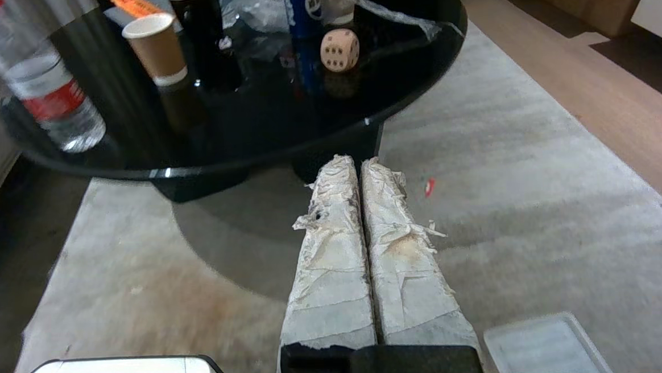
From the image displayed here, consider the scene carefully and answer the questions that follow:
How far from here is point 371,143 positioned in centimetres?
77.9

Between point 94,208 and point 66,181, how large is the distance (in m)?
0.190

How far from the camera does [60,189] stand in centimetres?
114.1

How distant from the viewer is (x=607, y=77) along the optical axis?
1.272 meters

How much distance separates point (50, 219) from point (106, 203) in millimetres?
160

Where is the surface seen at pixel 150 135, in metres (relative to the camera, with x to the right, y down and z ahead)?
(-0.270, -0.076, 0.542)

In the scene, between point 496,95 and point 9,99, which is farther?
point 496,95

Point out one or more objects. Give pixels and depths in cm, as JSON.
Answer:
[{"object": "ribbed whitish lid", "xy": [546, 345], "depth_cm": 68.0}, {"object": "rug", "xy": [528, 174], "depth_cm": 97.6}]

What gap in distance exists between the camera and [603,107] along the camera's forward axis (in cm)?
116.6

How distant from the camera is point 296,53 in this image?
2.222 feet

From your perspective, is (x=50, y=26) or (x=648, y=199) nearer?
(x=648, y=199)

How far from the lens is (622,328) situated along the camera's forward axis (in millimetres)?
685

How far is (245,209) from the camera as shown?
0.997m

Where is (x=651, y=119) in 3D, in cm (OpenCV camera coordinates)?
(96.2, -20.0, 110.6)

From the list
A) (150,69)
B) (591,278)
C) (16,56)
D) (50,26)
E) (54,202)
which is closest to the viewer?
(16,56)

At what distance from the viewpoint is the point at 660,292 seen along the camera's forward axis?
0.723 metres

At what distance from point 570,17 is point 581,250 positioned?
1.238 meters

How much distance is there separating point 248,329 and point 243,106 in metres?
0.472
